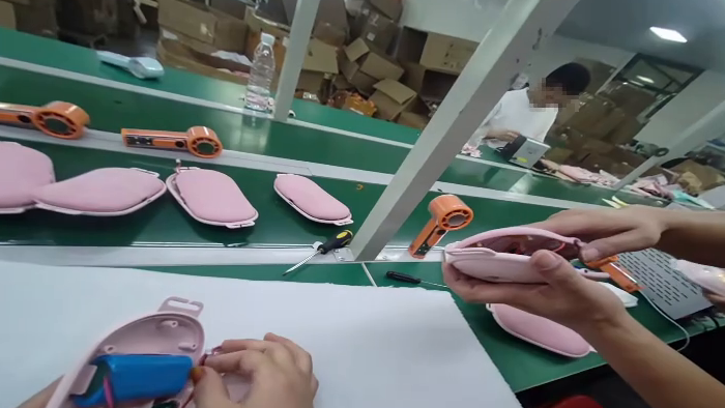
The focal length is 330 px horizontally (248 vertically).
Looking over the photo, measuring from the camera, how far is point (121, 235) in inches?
18.96

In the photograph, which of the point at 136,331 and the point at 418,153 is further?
the point at 418,153

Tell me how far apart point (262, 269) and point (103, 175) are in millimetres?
283

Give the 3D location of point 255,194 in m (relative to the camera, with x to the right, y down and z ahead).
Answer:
(-0.200, -0.021, 0.644)

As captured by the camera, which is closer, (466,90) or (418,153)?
(466,90)

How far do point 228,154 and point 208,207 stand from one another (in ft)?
0.990

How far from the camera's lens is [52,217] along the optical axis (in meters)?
0.483

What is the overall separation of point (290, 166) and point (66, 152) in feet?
1.233

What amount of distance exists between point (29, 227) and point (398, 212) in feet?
1.651

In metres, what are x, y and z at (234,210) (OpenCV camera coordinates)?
(-0.193, 0.015, 0.512)

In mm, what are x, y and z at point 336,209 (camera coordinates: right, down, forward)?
(-46, 16, 609)

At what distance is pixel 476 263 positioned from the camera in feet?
0.872

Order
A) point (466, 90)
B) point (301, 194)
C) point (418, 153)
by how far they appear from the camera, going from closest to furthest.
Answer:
point (466, 90) → point (418, 153) → point (301, 194)

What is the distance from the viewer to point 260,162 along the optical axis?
0.752 m

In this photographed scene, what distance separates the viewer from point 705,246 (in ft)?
1.195

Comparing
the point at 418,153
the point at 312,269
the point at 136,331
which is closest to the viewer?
the point at 136,331

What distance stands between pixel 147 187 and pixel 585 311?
1.868ft

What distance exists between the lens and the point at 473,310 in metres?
0.480

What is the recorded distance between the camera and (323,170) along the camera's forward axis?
789mm

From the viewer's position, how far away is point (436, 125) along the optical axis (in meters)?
0.399

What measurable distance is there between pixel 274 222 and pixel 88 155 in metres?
0.351

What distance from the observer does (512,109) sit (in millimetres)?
1903
